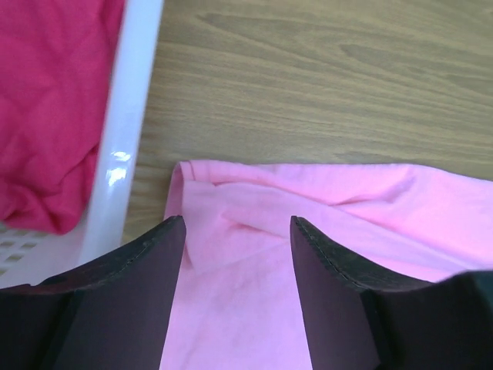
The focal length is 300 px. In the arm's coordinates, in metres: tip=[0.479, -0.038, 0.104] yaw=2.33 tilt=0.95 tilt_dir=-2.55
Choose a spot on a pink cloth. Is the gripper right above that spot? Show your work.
Pink cloth: at (420, 220)
Going straight down, the gripper lands at: (215, 215)
Gap right in the picture ≈ 0.191 m
Gap up in the picture ≈ -0.008 m
Picture right, in the arm's axes = (cos(yaw), sin(yaw)) = (cos(2.33), sin(2.33)) = (-0.688, 0.725)
Picture up, in the arm's axes = (-sin(yaw), cos(yaw)) = (-0.725, -0.688)
Move = gap right × picture right + gap up × picture up = 0.191 × (-0.688, 0.725) + (-0.008) × (-0.725, -0.688) = (-0.126, 0.144) m
New position = tip + move = (0.479, -0.038) + (-0.126, 0.144) = (0.353, 0.106) m
Length of the move = √((-0.126)² + 0.144²) = 0.191 m
Lined up (within 0.02 m)? 0.191 ≥ 0.02, so no
